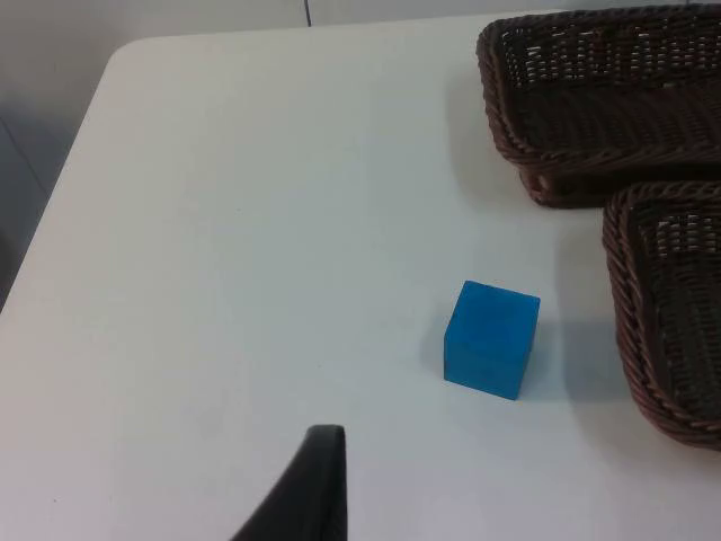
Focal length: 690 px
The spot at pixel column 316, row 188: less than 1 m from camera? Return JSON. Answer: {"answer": true}
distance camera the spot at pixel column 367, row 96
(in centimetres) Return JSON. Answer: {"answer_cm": 65.7}
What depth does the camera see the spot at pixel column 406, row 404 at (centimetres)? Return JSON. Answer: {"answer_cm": 44.4}
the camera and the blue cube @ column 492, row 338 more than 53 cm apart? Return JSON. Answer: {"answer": false}
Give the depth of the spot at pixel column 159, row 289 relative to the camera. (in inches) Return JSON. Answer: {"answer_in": 20.5}
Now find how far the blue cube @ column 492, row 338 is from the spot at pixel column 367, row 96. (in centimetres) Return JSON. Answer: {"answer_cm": 33.0}
